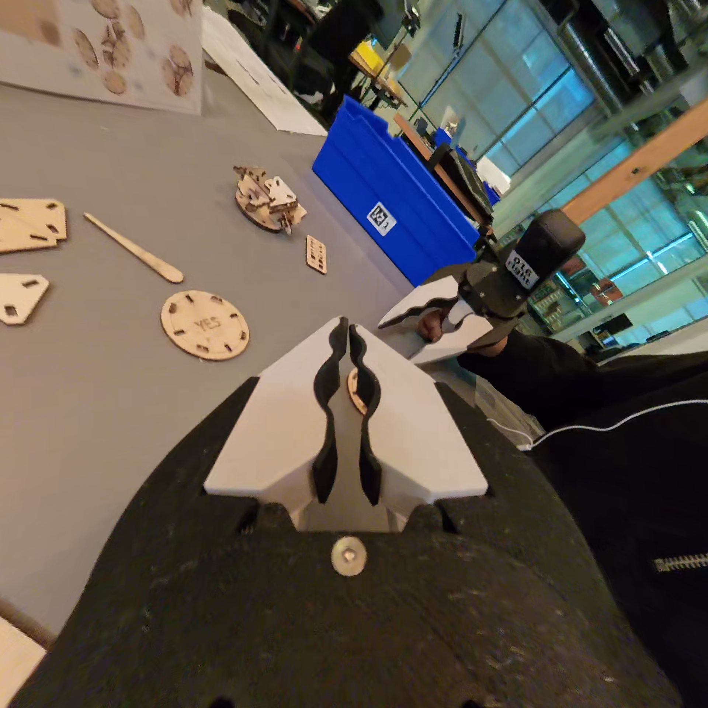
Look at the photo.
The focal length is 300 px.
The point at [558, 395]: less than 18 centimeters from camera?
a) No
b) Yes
a

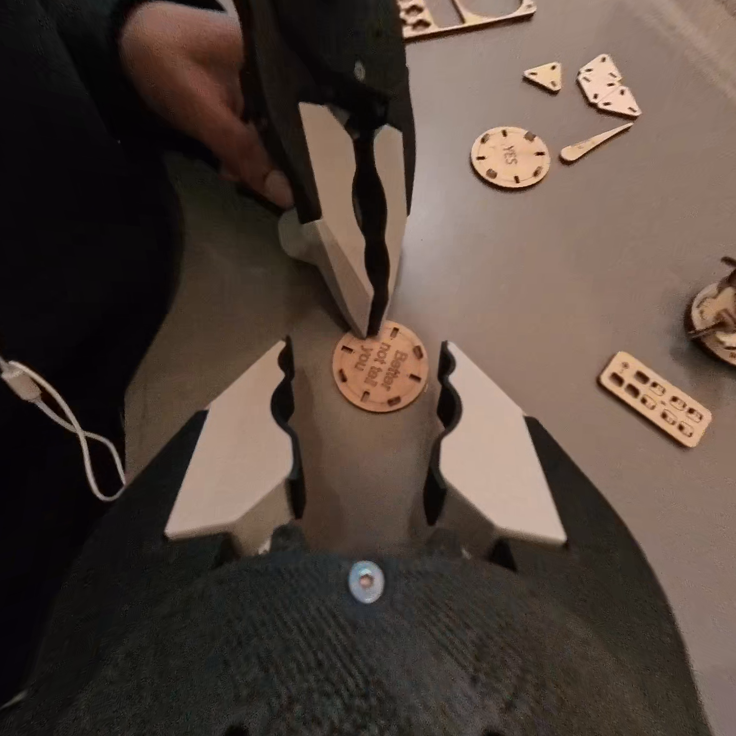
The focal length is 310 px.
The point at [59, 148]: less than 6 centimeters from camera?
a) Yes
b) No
b

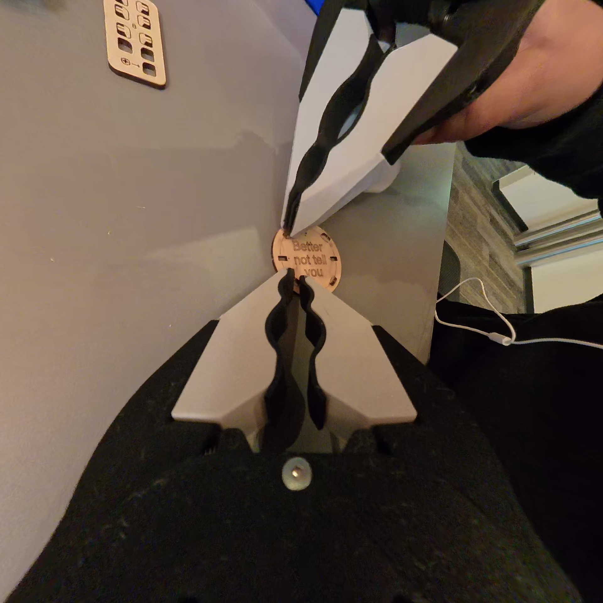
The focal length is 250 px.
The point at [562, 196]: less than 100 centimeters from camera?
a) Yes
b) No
b

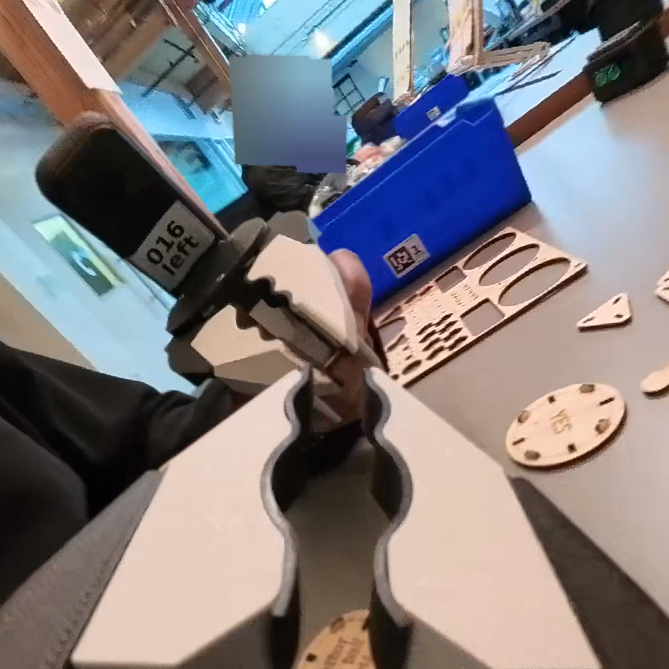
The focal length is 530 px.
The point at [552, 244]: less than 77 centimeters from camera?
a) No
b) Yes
b

